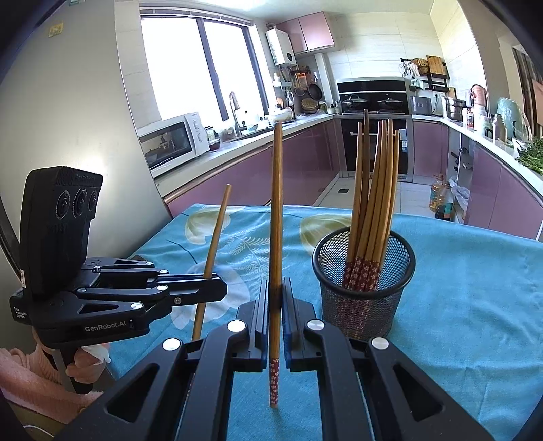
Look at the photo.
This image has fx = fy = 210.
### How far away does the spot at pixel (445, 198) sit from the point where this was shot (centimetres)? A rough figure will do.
125 centimetres

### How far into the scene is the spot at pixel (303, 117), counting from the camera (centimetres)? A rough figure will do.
205 centimetres

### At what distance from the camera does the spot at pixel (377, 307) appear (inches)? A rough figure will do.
5 inches

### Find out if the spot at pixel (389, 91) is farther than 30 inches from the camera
yes

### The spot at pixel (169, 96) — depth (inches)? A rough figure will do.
46 inches

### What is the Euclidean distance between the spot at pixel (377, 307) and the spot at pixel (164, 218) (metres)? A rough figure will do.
0.63 metres

